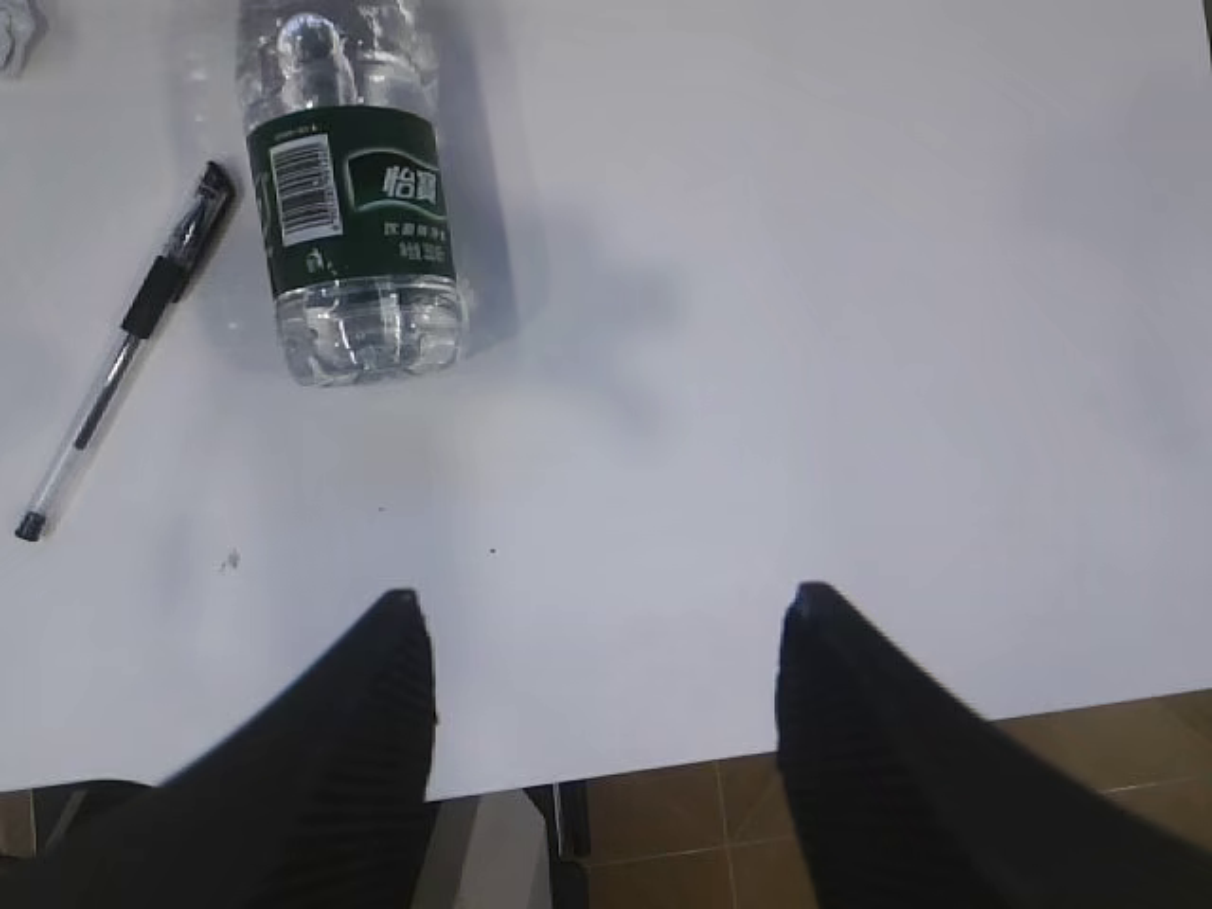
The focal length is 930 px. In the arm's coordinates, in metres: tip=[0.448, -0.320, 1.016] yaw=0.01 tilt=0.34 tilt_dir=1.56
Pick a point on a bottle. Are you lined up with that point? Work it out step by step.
Bottle: at (334, 74)
Going straight down, the gripper lands at: (583, 435)
Gap right in the image ≈ -0.077 m
Gap up in the image ≈ 0.119 m
Image right, in the arm's axes = (cos(yaw), sin(yaw)) = (cos(0.01), sin(0.01)) = (1.000, 0.010)
Image up, in the arm's axes = (-sin(yaw), cos(yaw)) = (-0.010, 1.000)
Move = gap right × image right + gap up × image up = -0.077 × (1.000, 0.010) + 0.119 × (-0.010, 1.000) = (-0.078, 0.118) m
Goal = tip + move = (0.448, -0.320) + (-0.078, 0.118) = (0.370, -0.202) m
Distance to move = √((-0.078)² + 0.118²) = 0.141 m
Lined up (within 0.02 m)? 0.141 ≥ 0.02, so no
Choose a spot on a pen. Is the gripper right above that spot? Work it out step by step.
Pen: at (196, 231)
Going straight down, the gripper lands at: (583, 435)
Gap right in the image ≈ -0.139 m
Gap up in the image ≈ 0.075 m
Image right, in the arm's axes = (cos(yaw), sin(yaw)) = (cos(0.01), sin(0.01)) = (1.000, 0.010)
Image up, in the arm's axes = (-sin(yaw), cos(yaw)) = (-0.010, 1.000)
Move = gap right × image right + gap up × image up = -0.139 × (1.000, 0.010) + 0.075 × (-0.010, 1.000) = (-0.140, 0.074) m
Goal = tip + move = (0.448, -0.320) + (-0.140, 0.074) = (0.308, -0.246) m
Distance to move = √((-0.140)² + 0.074²) = 0.158 m
Lined up (within 0.02 m)? 0.158 ≥ 0.02, so no
